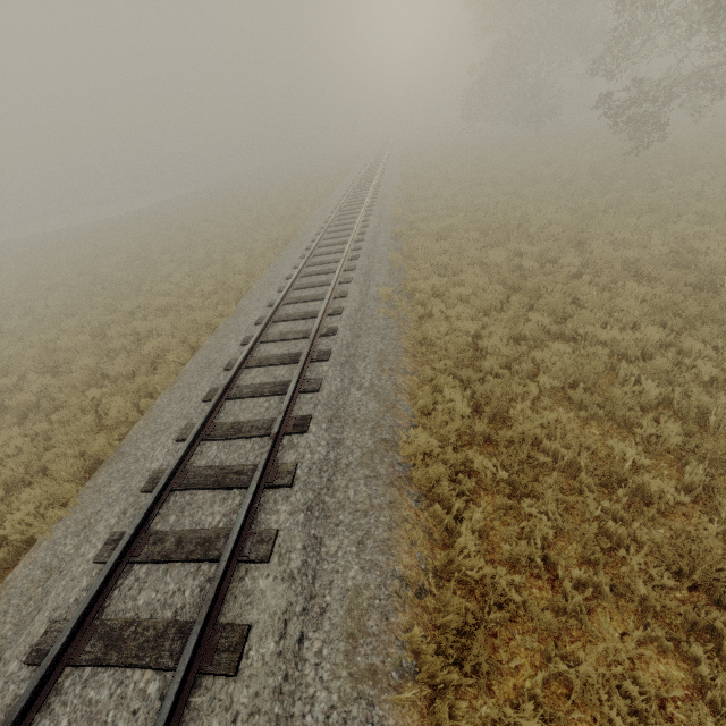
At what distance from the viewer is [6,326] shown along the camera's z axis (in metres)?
14.7

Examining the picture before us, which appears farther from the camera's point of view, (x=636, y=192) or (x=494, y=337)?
(x=636, y=192)

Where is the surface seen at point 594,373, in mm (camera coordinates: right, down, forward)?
(4364, 203, 6828)

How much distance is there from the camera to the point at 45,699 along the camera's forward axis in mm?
3668

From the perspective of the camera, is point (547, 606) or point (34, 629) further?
point (34, 629)

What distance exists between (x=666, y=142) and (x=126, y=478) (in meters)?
31.9

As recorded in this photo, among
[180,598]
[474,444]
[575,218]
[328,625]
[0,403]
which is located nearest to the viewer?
[328,625]

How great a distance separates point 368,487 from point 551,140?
3492 cm

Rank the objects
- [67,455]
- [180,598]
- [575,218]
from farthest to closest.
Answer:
[575,218], [67,455], [180,598]

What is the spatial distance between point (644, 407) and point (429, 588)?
4.68m

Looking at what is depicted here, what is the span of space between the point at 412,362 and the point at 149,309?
1056cm

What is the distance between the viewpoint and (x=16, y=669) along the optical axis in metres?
3.94

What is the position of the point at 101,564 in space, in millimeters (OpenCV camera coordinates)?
(-3469, 2672, 4816)

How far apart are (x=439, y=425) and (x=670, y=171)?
19397 mm

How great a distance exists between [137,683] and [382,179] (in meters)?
29.5

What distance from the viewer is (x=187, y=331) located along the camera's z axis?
37.4 feet

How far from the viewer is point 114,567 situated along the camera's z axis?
15.0 ft

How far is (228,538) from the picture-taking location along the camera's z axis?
15.5 feet

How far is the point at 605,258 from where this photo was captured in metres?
10.4

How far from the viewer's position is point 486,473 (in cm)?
561

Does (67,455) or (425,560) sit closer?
(425,560)

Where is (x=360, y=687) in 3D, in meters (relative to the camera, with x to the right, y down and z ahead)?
(-0.03, 3.07, 3.42)
